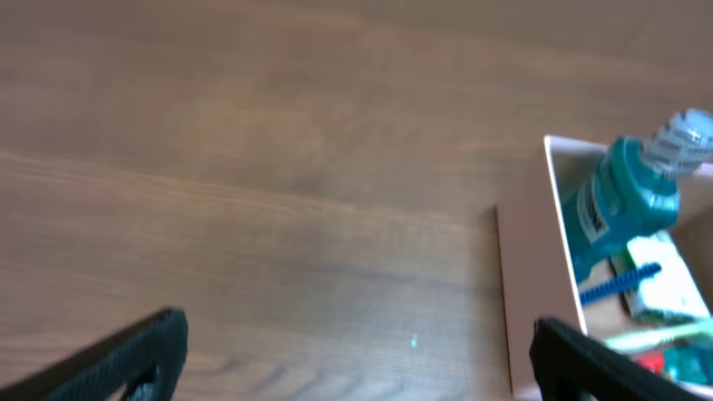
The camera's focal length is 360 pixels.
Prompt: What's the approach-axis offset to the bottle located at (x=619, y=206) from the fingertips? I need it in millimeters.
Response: The approach depth from the fingertips to the bottle located at (x=619, y=206) is about 153 millimeters.

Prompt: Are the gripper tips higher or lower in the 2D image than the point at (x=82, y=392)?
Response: The gripper tips are higher in the 2D image.

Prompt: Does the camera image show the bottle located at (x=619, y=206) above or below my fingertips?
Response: In the camera image, the bottle located at (x=619, y=206) is above the fingertips.

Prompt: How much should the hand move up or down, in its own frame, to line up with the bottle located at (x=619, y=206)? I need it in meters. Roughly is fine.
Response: The up/down move of the end effector in its own frame that lines it up with the bottle located at (x=619, y=206) is 0.04 meters down.

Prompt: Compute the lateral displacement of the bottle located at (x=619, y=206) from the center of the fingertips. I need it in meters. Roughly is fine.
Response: The lateral shift required before the jaws line up with the bottle located at (x=619, y=206) is 0.18 meters right.

